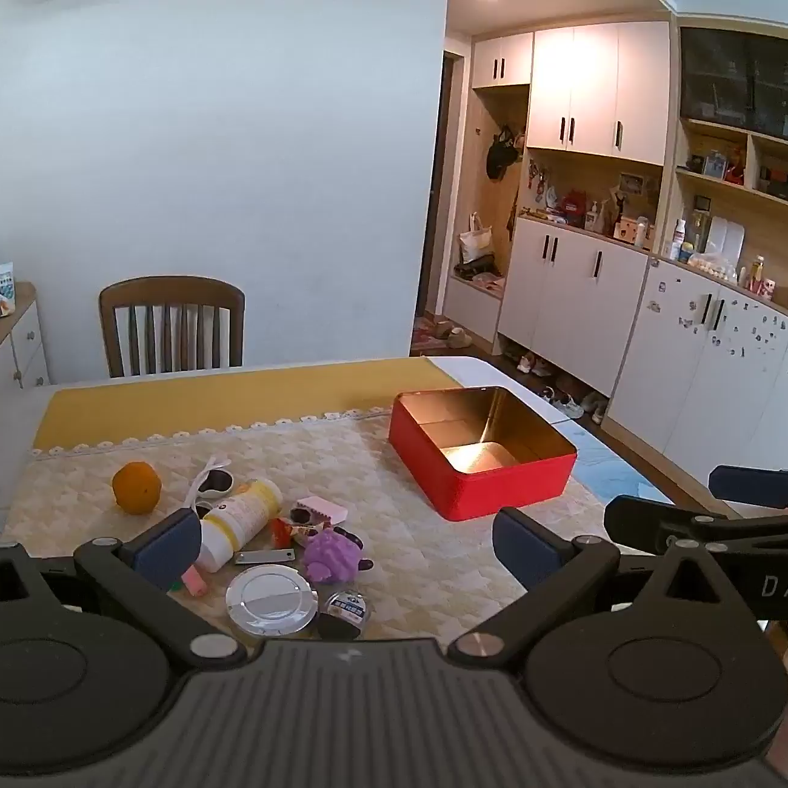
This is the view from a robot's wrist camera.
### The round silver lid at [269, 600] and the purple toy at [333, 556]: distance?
6.6 cm.

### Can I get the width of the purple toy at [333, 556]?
4.8 cm.

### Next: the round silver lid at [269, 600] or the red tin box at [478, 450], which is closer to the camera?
The round silver lid.

